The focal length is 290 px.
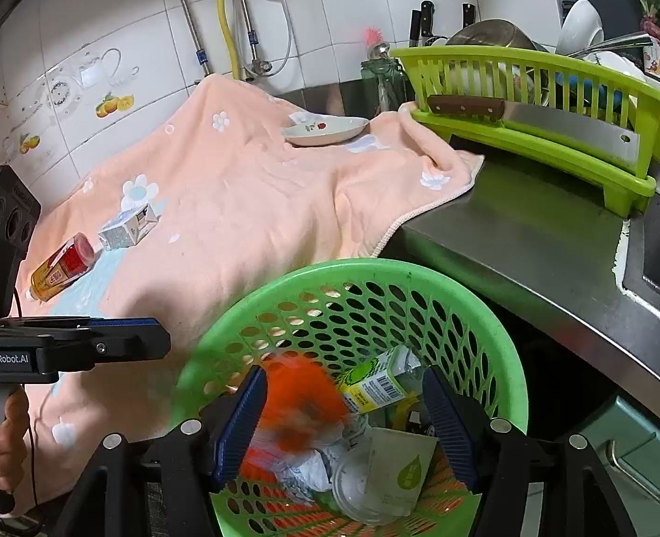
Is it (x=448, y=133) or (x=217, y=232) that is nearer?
(x=217, y=232)

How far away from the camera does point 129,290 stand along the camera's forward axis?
0.917 ft

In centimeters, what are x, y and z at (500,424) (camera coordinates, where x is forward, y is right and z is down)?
(6.4, 5.0, 4.4)

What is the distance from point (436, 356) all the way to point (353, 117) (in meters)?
0.55

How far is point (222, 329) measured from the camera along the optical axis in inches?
9.94

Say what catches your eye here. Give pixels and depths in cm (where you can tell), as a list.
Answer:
- bottle (61, 268)
- paper cup (391, 475)
- yellow-green drink carton (381, 383): 26.2 cm
- peach cloth (249, 202): 36.0 cm
- small carton (127, 228): 35.8 cm

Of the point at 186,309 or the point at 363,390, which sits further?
the point at 363,390

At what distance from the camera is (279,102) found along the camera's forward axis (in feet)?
2.02

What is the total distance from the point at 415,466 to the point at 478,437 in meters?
0.20

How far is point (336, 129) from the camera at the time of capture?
23.20 inches

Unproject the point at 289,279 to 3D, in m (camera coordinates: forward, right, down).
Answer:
(0.284, -0.040, 0.011)

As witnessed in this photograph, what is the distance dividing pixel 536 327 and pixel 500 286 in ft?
0.15

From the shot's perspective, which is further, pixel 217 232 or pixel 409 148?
pixel 409 148

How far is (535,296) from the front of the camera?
0.17 meters

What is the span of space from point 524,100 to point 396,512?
1.588 feet

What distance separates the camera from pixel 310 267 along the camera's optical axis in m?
0.29

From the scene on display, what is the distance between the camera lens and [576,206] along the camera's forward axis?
24.5cm

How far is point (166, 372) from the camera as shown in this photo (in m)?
0.24
